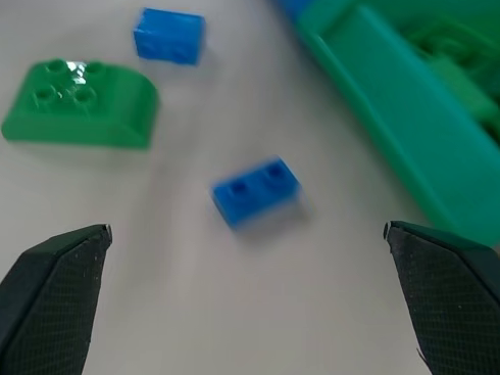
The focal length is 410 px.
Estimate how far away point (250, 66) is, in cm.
20.0
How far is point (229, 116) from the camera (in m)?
0.184
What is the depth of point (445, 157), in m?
0.137
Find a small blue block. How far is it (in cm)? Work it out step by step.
Position in the image: (167, 35)
Edges: (134, 31), (202, 41)
Size in pixels = √((202 - 134)² + (41 - 31)²) = 69 px
Physical size ≈ 3.2 cm
Depth = focal length · physical size / size in pixels = 410 · 3.2 / 69 = 19.0 cm
